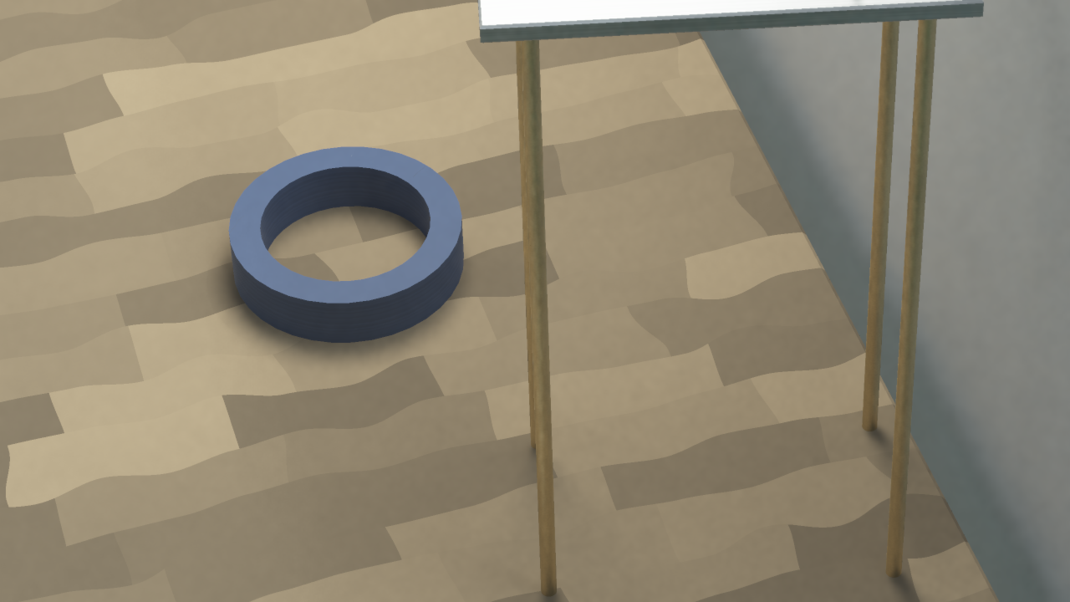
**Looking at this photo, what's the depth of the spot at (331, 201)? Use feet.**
5.5 ft.

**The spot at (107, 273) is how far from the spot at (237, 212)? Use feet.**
0.2 ft.

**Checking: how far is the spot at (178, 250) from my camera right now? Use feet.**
5.4 ft.

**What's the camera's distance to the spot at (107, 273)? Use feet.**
5.4 ft.

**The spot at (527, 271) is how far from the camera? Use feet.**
4.9 ft.

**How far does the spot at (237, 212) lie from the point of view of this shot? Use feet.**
5.4 ft.

